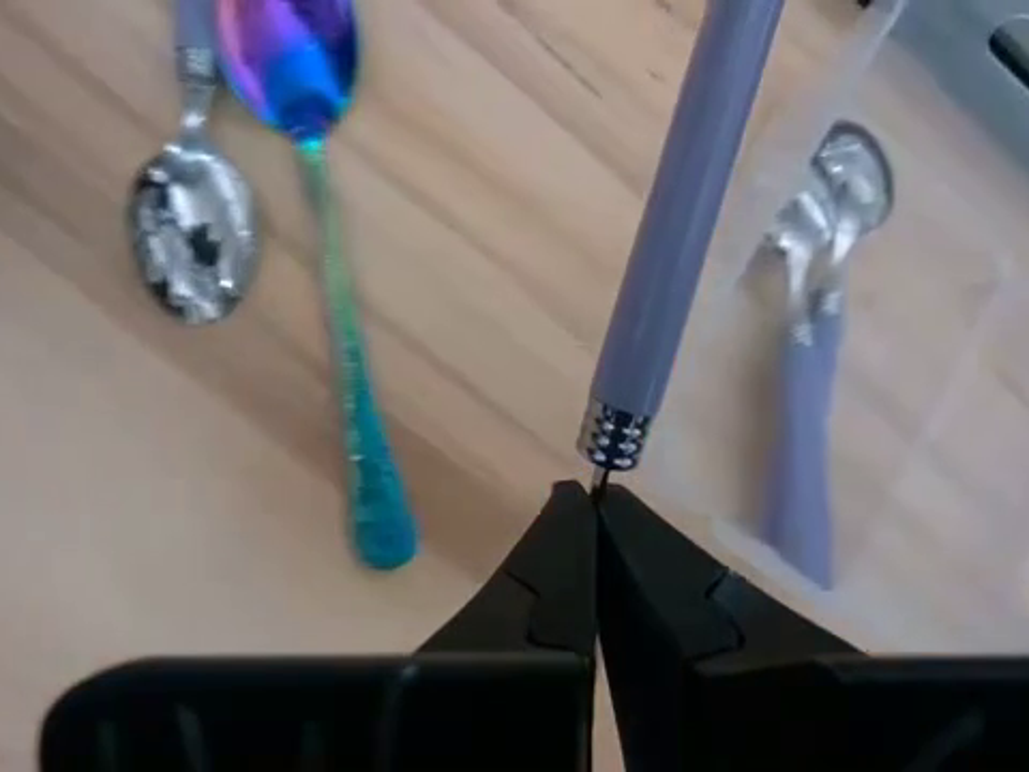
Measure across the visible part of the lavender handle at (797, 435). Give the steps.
Real span ~ 8.6 cm
Edges: (797, 337), (797, 569)
Apparent span = 569 - 337 = 232 px
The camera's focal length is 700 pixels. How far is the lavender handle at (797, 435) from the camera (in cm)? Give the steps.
Distance = focal length * real span / apparent span = 700 * 8.6 / 232 = 25.9 cm
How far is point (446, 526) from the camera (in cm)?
22.6
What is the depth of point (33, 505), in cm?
19.7
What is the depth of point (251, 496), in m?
0.21
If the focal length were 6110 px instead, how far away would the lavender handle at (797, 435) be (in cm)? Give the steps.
Distance = focal length * real span / apparent span = 6110 * 8.6 / 232 = 226.5 cm
